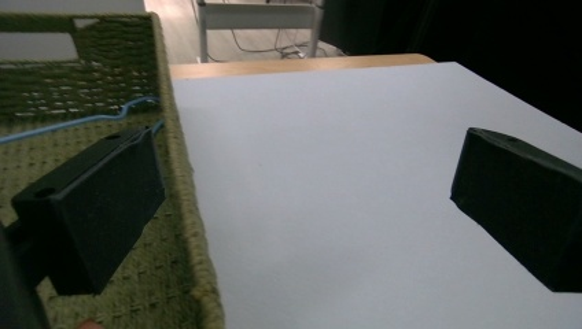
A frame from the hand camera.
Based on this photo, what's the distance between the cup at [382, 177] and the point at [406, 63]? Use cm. Not visible
